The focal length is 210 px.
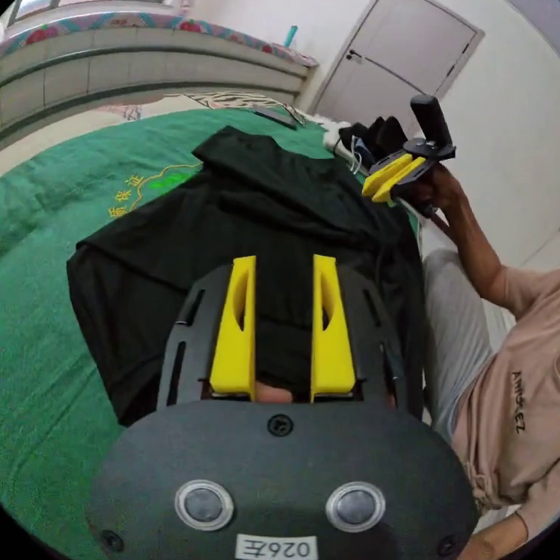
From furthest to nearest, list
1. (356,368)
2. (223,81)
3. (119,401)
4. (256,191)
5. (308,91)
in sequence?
(308,91) > (223,81) > (256,191) > (119,401) > (356,368)

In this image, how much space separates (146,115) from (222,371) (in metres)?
0.720

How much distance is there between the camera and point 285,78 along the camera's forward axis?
1.575m

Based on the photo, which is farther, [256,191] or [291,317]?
[256,191]

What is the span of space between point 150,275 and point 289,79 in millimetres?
2555

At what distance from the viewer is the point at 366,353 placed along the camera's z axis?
0.238ft

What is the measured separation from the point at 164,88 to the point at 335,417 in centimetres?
159.8

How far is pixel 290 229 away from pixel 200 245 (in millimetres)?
151

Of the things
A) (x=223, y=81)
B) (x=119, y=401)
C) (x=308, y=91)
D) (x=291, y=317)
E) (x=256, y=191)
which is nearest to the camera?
(x=119, y=401)

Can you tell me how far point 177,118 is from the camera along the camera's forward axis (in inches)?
16.98

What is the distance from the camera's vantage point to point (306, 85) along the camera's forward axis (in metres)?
1.852

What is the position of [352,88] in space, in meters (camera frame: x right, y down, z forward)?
(0.799, -2.126, 1.679)

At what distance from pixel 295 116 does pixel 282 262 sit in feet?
2.769

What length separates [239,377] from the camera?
2.65 inches

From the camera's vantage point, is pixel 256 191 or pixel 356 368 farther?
pixel 256 191

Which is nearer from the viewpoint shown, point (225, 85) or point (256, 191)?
point (256, 191)

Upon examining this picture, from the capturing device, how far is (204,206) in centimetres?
30.3

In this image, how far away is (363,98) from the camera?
1.703m

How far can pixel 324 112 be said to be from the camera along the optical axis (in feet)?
6.561

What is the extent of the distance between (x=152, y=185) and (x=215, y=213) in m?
0.139

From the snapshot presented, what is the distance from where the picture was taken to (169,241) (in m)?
0.250

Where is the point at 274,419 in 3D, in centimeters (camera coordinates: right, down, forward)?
(-0.2, 3.8, 5.1)

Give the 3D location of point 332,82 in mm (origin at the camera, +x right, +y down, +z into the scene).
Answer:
(585, -2235, 1712)
